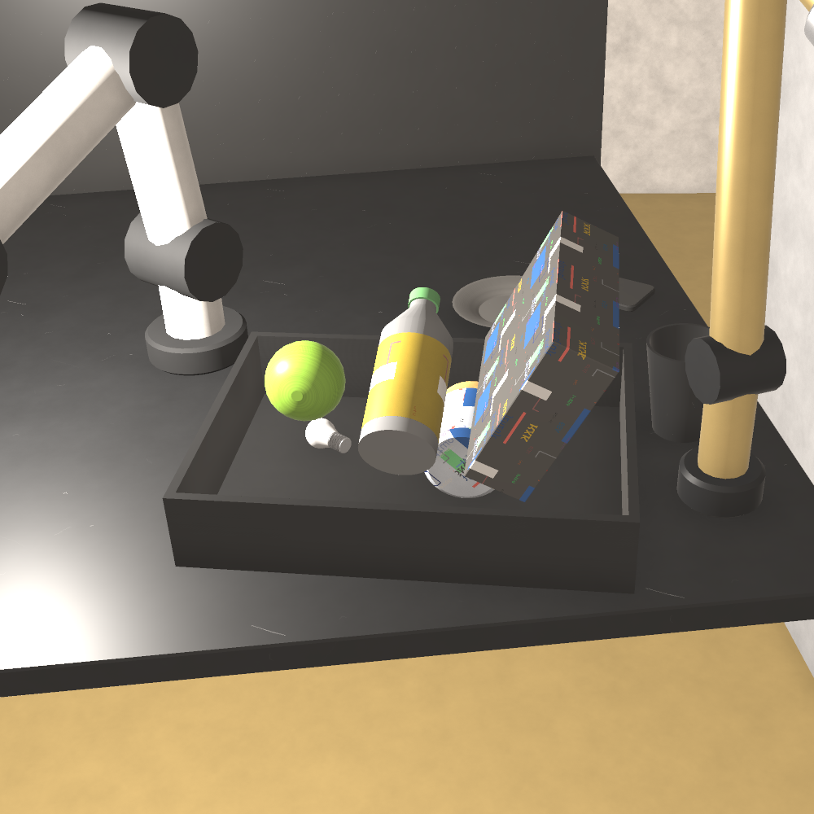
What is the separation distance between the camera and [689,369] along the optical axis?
1026mm

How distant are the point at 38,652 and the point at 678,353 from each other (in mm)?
670

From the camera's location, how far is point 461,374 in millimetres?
1225

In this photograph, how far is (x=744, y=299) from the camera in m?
0.962

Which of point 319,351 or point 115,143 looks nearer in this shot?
point 319,351

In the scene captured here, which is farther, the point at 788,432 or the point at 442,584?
the point at 788,432

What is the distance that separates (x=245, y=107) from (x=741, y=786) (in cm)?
125.0

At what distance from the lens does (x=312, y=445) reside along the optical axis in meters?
1.169

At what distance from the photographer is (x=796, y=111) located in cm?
174.9

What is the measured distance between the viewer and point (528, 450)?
970 mm

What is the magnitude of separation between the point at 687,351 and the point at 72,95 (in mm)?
618

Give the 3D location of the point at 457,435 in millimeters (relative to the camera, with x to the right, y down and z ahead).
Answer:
(45, 26, 1053)

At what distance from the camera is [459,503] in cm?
108.8

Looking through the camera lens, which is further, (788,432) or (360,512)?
(788,432)

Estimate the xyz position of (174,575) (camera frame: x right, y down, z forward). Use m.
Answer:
(-0.204, 0.148, 1.022)

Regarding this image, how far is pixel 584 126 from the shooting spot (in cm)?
184.2

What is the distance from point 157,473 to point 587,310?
46.7cm
